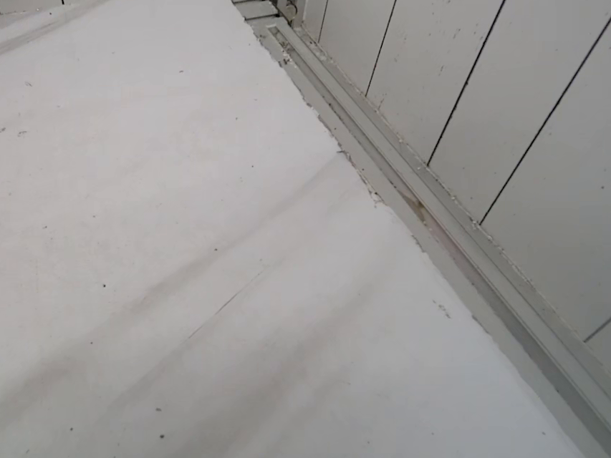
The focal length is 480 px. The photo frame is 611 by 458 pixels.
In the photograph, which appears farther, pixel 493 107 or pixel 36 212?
pixel 493 107

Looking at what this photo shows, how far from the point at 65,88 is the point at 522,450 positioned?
0.975ft

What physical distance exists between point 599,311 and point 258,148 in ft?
0.63

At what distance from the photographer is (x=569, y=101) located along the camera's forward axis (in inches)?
10.73

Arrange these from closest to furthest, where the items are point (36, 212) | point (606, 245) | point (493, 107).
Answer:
point (36, 212)
point (606, 245)
point (493, 107)

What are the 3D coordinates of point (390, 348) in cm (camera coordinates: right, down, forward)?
(3.2, 4.7, 21.2)

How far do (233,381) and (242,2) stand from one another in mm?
342

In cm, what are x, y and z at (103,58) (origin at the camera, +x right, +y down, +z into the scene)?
(-14.2, -11.2, 31.6)

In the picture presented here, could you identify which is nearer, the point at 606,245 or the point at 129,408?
the point at 129,408

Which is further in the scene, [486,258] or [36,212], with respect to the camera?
[486,258]

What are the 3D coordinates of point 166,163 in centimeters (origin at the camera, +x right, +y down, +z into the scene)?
(-7.9, -3.4, 25.9)

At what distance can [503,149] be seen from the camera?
1.021ft

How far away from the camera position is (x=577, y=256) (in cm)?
28.6

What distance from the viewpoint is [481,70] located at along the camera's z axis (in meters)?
0.31

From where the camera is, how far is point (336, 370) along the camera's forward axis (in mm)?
199

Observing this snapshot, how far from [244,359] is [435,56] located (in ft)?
0.77

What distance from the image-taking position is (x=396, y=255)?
249mm

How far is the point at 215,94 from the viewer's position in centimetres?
30.8

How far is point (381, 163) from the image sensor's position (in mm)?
339

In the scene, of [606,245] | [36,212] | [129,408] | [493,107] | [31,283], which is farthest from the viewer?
[493,107]

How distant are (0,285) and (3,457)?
74 mm

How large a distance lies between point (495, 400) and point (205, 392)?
11.4cm

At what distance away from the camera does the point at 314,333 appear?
0.684 ft
